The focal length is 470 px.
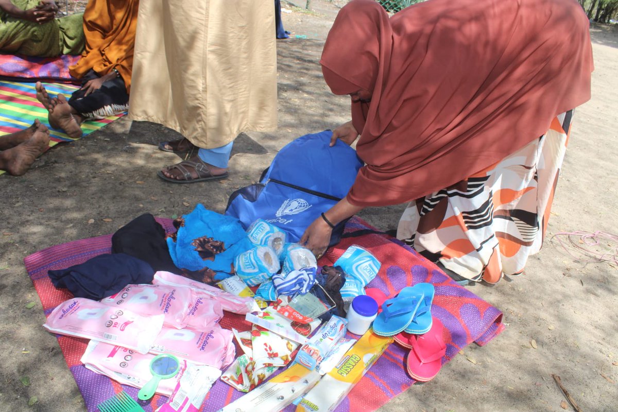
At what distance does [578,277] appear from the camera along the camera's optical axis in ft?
9.52

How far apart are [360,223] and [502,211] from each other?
835 mm

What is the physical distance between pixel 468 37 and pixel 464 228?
3.27ft

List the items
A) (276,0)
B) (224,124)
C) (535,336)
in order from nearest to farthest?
(535,336) → (224,124) → (276,0)

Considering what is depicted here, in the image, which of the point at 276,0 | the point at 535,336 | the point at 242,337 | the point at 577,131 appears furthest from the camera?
the point at 276,0

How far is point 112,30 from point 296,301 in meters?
3.03

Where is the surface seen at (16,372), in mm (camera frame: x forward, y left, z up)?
(1812, 1130, -643)

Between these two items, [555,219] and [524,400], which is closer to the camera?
[524,400]

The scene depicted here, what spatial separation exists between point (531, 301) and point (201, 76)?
91.7 inches

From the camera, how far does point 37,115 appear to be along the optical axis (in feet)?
12.2

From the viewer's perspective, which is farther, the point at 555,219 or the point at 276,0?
the point at 276,0

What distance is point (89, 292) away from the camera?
6.66 feet

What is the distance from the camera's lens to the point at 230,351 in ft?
6.46

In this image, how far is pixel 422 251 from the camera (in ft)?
9.14

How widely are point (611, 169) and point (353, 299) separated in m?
3.55

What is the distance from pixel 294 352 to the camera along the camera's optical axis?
208 cm

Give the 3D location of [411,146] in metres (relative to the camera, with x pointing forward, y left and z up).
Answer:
(2.27, -0.49, 0.29)

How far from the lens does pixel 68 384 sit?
1.81m

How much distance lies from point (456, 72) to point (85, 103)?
9.36 ft

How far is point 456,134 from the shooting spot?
2250 millimetres

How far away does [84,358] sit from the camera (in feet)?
5.99

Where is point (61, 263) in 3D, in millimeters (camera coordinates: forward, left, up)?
(2301, 1212, -281)
